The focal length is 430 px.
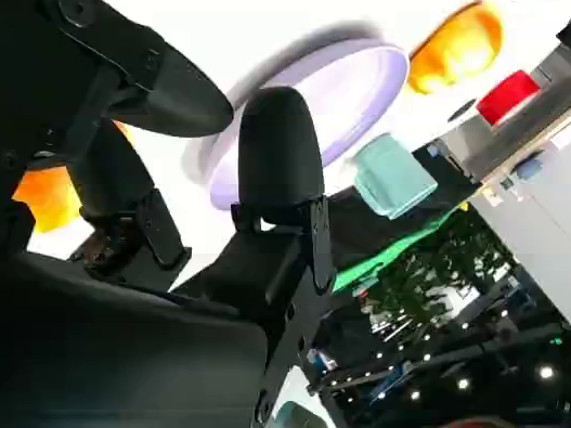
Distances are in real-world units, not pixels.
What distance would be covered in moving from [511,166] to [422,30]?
2016mm

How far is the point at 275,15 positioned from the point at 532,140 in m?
2.001

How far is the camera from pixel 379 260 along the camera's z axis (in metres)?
1.127

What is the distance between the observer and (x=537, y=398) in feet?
11.847

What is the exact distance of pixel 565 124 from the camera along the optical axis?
1.839 meters

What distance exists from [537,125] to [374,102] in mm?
1943

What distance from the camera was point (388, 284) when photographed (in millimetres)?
3962

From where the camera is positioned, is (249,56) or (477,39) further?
(477,39)

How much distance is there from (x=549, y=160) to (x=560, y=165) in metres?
0.053

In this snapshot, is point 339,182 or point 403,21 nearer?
point 403,21

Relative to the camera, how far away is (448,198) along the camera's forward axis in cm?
120.2

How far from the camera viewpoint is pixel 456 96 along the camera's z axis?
0.641m

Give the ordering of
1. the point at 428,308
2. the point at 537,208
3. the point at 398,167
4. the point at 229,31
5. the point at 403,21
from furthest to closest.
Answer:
the point at 428,308
the point at 537,208
the point at 398,167
the point at 403,21
the point at 229,31

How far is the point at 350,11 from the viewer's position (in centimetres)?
27.5

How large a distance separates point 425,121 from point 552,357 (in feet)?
12.195

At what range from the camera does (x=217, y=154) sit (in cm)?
28.8

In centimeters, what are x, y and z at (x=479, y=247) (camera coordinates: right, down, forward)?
(164.9, 28.8, 364.2)

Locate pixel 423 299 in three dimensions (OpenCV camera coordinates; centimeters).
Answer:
(125.2, 78.4, 388.5)

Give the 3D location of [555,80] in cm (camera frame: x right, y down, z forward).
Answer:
(119.3, -59.1, 190.6)

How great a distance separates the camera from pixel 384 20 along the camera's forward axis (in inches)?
12.27

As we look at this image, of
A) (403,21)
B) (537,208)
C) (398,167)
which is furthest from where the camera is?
(537,208)

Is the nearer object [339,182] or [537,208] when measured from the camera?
[339,182]

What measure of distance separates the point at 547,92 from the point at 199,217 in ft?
6.692
